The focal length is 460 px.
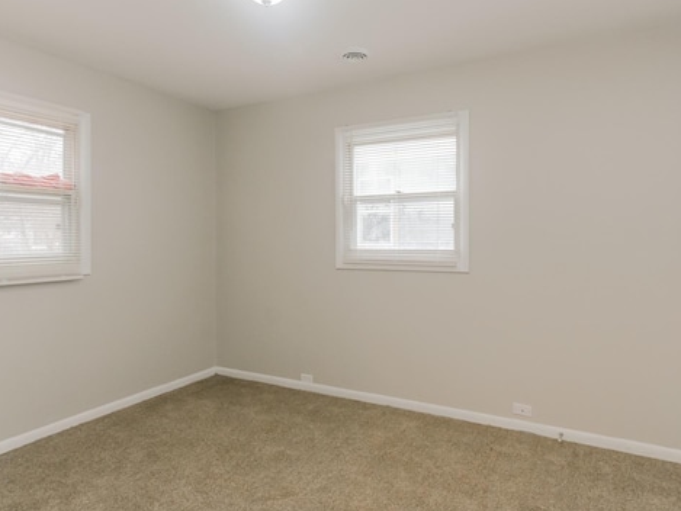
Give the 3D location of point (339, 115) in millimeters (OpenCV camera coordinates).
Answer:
(-8, -1158, 3749)

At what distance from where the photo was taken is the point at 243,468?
2.68 m

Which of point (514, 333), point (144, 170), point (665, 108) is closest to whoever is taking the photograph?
point (665, 108)

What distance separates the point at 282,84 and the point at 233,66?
0.51 m

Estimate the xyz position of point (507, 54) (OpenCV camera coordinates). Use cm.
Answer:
(113, -136, 301)

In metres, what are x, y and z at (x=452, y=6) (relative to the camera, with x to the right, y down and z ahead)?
(0.60, -1.34, 2.40)

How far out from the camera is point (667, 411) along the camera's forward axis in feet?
8.66

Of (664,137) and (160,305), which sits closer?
(664,137)

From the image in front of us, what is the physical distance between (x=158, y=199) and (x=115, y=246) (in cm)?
54

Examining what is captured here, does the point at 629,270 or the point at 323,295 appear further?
the point at 323,295

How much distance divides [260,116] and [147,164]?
106 cm

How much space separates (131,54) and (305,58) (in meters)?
1.16

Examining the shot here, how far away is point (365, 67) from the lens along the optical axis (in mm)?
3294

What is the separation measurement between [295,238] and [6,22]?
2.37 metres

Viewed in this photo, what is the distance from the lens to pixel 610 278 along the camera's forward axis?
277 cm

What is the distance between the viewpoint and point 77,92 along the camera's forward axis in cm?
327

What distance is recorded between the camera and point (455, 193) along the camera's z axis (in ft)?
10.8

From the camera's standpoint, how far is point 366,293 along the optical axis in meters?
3.70

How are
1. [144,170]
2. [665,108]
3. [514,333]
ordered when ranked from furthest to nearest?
[144,170] > [514,333] > [665,108]

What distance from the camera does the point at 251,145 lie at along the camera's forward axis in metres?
4.22

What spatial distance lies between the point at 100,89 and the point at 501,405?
3.67 meters

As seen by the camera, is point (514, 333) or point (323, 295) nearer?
point (514, 333)

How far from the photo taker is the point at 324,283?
3.89m
